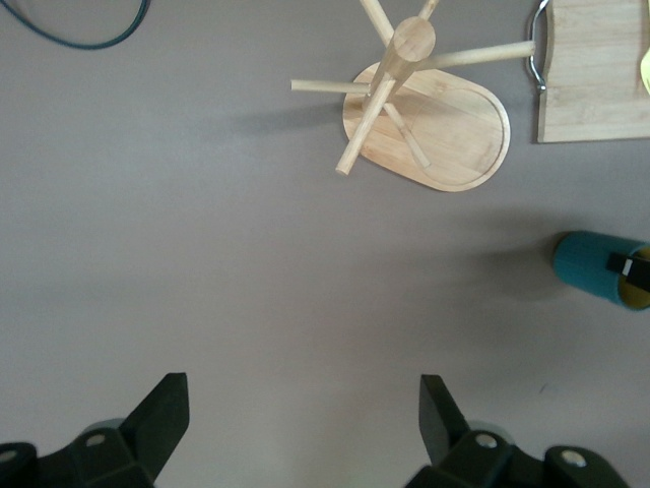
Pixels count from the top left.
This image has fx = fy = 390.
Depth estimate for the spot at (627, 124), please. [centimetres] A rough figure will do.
49 cm
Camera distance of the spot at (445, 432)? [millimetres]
116 mm
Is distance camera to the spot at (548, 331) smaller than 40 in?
yes
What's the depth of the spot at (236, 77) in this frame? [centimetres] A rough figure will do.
50 cm
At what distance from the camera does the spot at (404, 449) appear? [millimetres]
617 mm
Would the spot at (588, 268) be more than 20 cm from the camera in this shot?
yes
